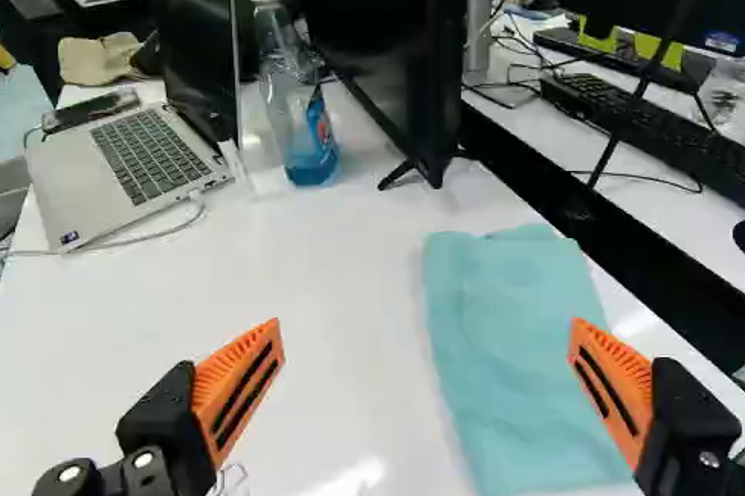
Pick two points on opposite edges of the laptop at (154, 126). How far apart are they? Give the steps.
True span ≈ 34.2 cm
Edge pixels: (70, 250), (234, 10)
Span in pixels = sqrt((234 - 70)^2 + (250 - 10)^2) = 291 px
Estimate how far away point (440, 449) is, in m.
0.278
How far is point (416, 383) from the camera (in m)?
0.313
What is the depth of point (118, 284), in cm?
39.3
